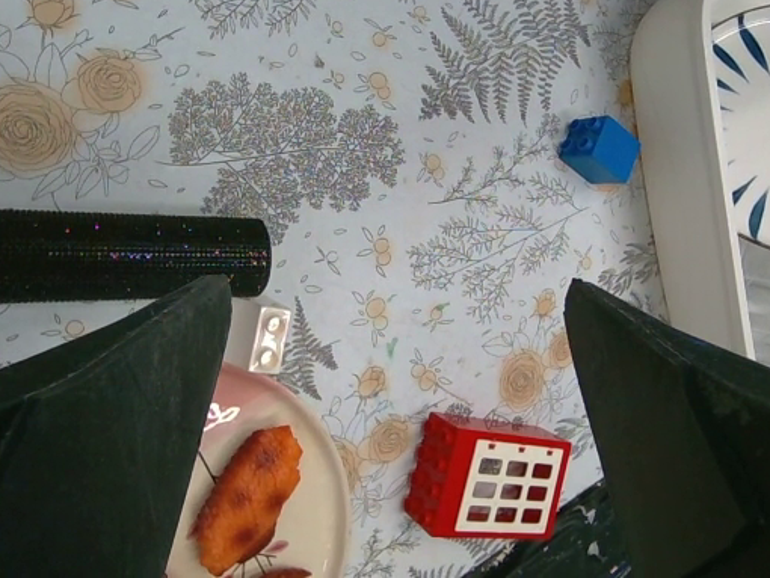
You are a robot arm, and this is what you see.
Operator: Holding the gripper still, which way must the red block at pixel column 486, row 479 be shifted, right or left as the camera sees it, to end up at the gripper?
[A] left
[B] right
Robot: [A] left
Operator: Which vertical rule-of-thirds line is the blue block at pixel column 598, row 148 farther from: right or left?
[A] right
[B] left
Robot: [B] left
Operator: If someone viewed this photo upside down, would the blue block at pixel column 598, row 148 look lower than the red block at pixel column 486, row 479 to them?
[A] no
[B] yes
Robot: [B] yes
